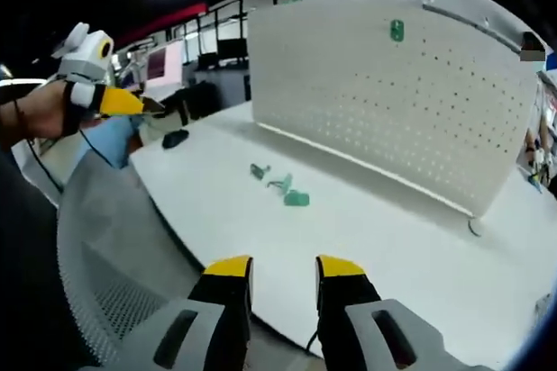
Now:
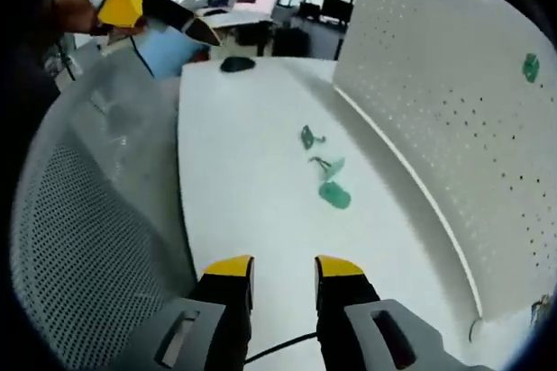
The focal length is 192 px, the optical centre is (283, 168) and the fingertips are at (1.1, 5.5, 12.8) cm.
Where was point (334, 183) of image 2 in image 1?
[292, 191]
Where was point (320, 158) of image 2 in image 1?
[273, 181]
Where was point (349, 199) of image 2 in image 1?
[307, 196]
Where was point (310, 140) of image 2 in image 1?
[261, 173]
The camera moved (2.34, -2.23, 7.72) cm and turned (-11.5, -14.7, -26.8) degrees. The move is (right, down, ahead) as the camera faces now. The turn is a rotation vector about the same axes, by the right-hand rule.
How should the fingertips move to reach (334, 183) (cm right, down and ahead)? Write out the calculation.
Same point in image 1: (292, 191)
Lens distortion: small
Corrected for the turn = (292, 191) rotated by (11.5, 14.7, 26.8) degrees = (338, 167)
Parallax in y = 167 - 183 = -16 px
Pixels from centre = 167 - 168 = -1 px
Depth = (focal length * move down - pixels from centre * move ahead) / parallax = (192 * (-2.23) - (-1) * 7.72) / (-16) = (-428.16 - (-7.72)) / (-16) = -420.44 / (-16) = 26.3 cm
Right of the camera ~ 7.1 cm
Down from the camera ~ 2.2 cm
From the fingertips = (right, down, depth) - fingertips = (7.1, 2.2, 26.3) - (1.1, 5.5, 12.8) = (6.0, -3.3, 13.5) cm
Would the fingertips close on that exact spot? no
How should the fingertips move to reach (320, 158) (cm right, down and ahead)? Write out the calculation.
Same point in image 1: (273, 181)
Lens distortion: small
Corrected for the turn = (273, 181) rotated by (11.5, 14.7, 26.8) degrees = (325, 149)
Parallax in y = 149 - 158 = -9 px, too small to triangulate
Estimated depth ~ 29.7 cm
Right of the camera = (x - centre x) * depth / focal length = (320 - 283) * 29.7 / 192 = 5.7 cm
Down from the camera = (y - centre y) * depth / focal length = (158 - 168) * 29.7 / 192 = -1.5 cm
From the fingertips = (right, down, depth) - fingertips = (5.7, -1.5, 29.7) - (1.1, 5.5, 12.8) = (4.6, -7.0, 16.9) cm
Would the fingertips close on that exact spot? no
